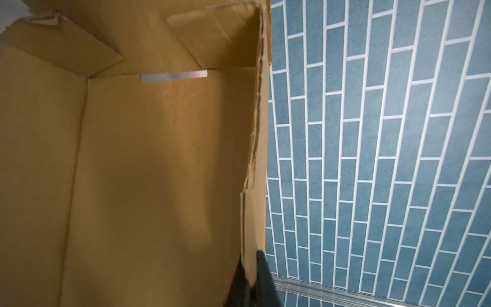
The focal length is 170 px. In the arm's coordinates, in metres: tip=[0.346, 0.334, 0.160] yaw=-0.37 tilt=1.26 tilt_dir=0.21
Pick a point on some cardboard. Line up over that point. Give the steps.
Cardboard: pixel (133, 166)
Where the gripper would land: (67, 228)
Offset right in the image ≈ 0.014 m
Offset up in the image ≈ 0.050 m
Image right, in the arm's axes = (cos(yaw), sin(yaw)) = (cos(-0.37), sin(-0.37)) = (0.932, -0.362)
Image up, in the arm's axes = (-sin(yaw), cos(yaw)) = (0.362, 0.932)
Move = offset right × image right + offset up × image up = 0.014 × (0.932, -0.362) + 0.050 × (0.362, 0.932) = (0.031, 0.042) m
New position = tip + move = (0.346, 0.334) + (0.031, 0.042) = (0.377, 0.376) m
Length of the move = √(0.031² + 0.042²) = 0.052 m
Lined up before moving (within 0.02 m)? 0.052 ≥ 0.02, so no
